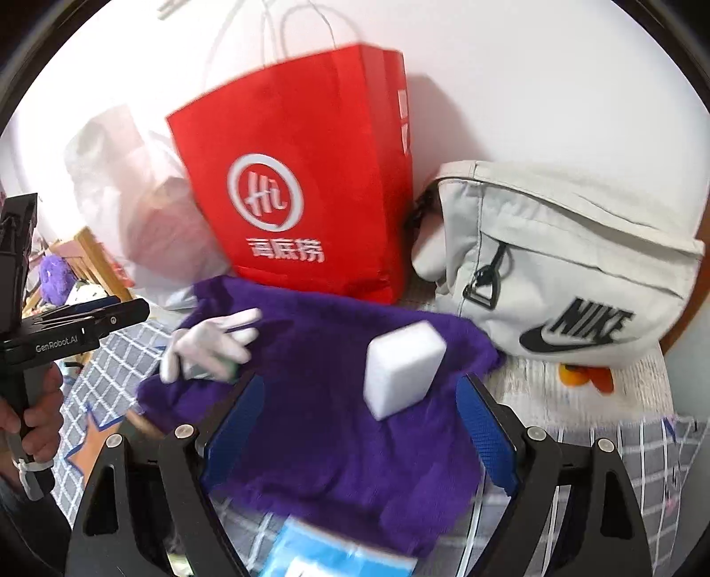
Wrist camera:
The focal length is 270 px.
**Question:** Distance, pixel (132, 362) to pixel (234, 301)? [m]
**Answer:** ~0.210 m

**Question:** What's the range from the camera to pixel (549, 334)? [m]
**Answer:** ~0.204 m

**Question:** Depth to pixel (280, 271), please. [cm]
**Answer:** ~30.7 cm

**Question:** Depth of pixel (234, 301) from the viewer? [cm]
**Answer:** ~34.4 cm

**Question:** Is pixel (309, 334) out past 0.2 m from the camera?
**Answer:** yep

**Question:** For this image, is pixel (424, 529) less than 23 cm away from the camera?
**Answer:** yep

